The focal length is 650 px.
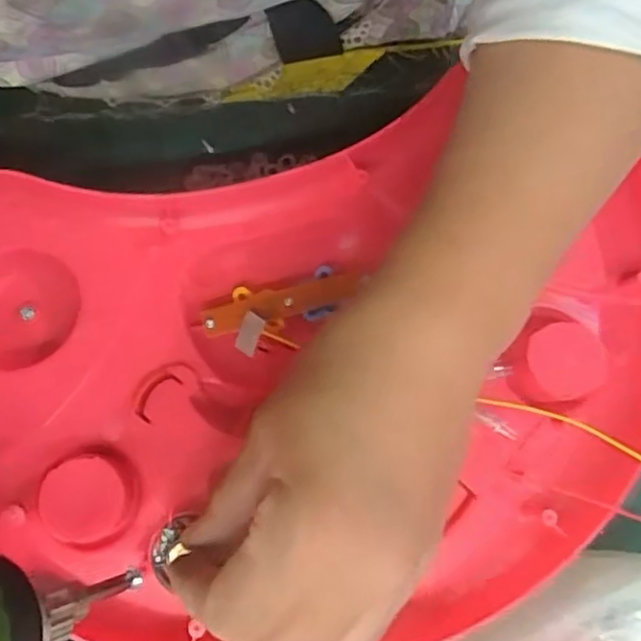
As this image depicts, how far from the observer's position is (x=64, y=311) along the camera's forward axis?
297 millimetres

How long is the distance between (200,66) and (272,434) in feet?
0.651

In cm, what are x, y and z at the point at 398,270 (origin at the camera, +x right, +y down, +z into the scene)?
(2.5, -1.7, 21.3)

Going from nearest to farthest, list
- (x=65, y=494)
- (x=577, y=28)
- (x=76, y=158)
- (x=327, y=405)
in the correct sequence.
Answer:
(x=327, y=405) → (x=577, y=28) → (x=65, y=494) → (x=76, y=158)

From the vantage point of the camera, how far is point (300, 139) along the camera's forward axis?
34.3 cm

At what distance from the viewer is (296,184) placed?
0.968ft

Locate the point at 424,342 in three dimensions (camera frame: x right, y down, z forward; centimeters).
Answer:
(3.2, 0.6, 20.8)

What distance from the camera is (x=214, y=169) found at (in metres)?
0.330

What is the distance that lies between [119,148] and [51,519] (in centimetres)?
19.3

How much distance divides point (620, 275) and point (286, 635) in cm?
21.4

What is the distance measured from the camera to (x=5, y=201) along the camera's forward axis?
281 millimetres

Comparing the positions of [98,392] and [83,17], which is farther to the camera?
[98,392]

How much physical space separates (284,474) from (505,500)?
137 millimetres

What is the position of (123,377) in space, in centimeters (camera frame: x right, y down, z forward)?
(-8.5, 2.5, 27.6)

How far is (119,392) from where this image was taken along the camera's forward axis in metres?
0.275

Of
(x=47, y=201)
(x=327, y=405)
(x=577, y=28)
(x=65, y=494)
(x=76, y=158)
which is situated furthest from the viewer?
(x=76, y=158)

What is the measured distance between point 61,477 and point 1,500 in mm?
31

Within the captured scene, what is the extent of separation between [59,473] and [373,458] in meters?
0.136

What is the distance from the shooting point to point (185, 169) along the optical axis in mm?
340

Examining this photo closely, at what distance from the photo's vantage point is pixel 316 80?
0.352 metres

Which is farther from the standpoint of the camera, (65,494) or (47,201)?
(47,201)

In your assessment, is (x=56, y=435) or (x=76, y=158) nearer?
(x=56, y=435)

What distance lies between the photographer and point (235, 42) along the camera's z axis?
31.1 centimetres
